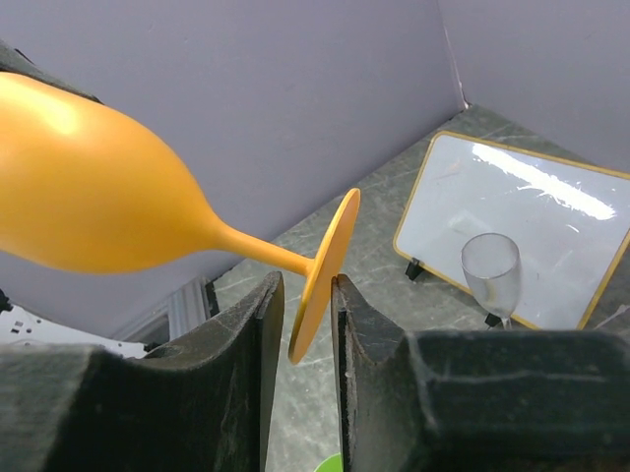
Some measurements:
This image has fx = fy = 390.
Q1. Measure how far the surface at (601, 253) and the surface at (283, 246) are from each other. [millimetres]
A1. 567

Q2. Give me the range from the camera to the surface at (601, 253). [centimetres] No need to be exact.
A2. 44

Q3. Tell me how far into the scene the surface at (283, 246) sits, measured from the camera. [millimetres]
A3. 836

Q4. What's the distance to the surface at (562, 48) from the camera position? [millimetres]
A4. 542

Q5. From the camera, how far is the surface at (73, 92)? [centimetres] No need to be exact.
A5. 20

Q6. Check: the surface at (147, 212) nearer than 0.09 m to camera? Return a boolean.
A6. False

